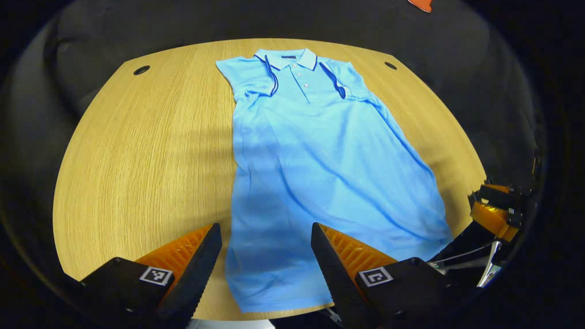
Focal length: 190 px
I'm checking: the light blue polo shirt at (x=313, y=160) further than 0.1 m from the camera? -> yes
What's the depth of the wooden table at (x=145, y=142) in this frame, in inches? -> ~9.6 in
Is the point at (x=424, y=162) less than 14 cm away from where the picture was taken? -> no
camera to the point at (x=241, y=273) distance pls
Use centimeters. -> ~17.7 cm
